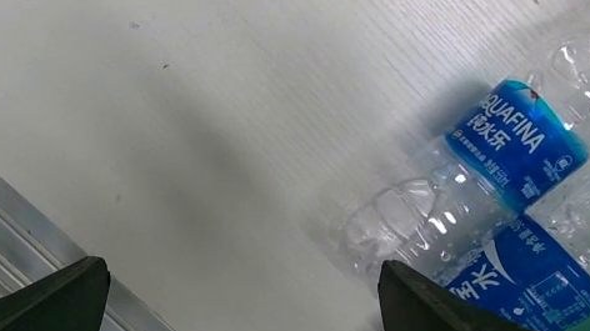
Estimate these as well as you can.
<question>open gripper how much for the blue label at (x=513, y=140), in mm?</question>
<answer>About 51 mm</answer>
